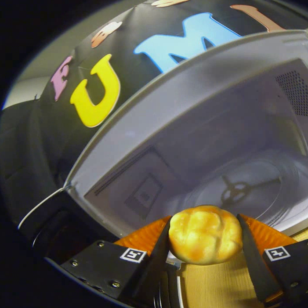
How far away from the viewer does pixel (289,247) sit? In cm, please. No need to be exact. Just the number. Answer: 4
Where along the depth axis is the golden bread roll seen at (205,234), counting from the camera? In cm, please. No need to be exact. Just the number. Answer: 8
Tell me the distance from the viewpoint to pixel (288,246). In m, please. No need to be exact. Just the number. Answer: 0.04
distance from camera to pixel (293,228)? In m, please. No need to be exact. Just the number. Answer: 0.08
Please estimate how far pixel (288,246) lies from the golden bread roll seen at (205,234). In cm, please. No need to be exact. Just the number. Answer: 6
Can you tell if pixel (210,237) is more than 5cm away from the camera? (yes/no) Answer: Yes.
